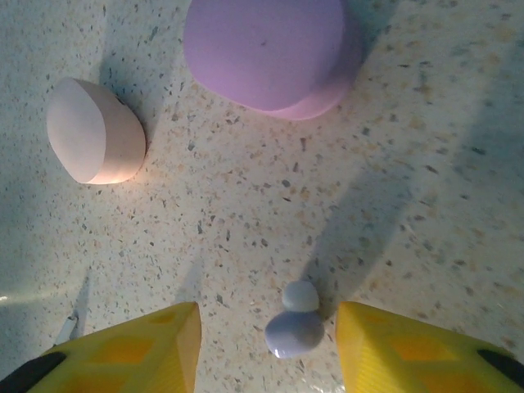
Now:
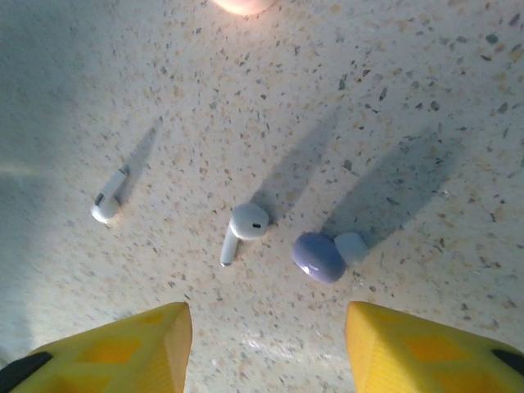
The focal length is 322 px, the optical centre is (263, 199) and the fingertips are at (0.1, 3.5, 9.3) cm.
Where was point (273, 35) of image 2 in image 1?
[146, 192]
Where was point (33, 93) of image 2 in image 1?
out of view
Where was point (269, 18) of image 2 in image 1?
[141, 178]
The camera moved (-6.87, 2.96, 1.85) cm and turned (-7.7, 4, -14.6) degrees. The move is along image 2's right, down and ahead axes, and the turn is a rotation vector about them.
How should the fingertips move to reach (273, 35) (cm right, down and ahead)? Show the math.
Same point in image 1: (146, 192)
Lens distortion: small
With the camera's turn undone = (146, 192) rotated by (7.7, -4, 14.6) degrees = (129, 114)
Shift in x = 129 - 273 = -144 px
Pixels from centre = 129 - 263 = -134 px
Depth = (focal length × move right - pixels from centre × move ahead) / shift = (322 × (-6.87) - (-134) × 1.85) / (-144) = (-2212.14 - (-247.9)) / (-144) = -1964.24 / (-144) = 13.6 cm
Right of the camera = (x - centre x) × depth / focal length = (273 - 263) × 13.6 / 322 = 0.4 cm
Down from the camera = (y - centre y) × depth / focal length = (35 - 199) × 13.6 / 322 = -6.9 cm
From the fingertips = (right, down, depth) - fingertips = (0.4, -6.9, 13.6) - (0.1, 3.5, 9.3) = (0.3, -10.4, 4.3) cm
Between the fingers? no
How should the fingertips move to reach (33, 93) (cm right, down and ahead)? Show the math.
Same point in image 1: out of view, so can't triangulate
Depth by eye ≈ 23.5 cm
Right of the camera ≈ -17.0 cm
Down from the camera ≈ -7.9 cm
From the fingertips = (right, down, depth) - fingertips = (-17.0, -7.9, 23.5) - (0.1, 3.5, 9.3) = (-17.1, -11.4, 14.2) cm
Between the fingers? no
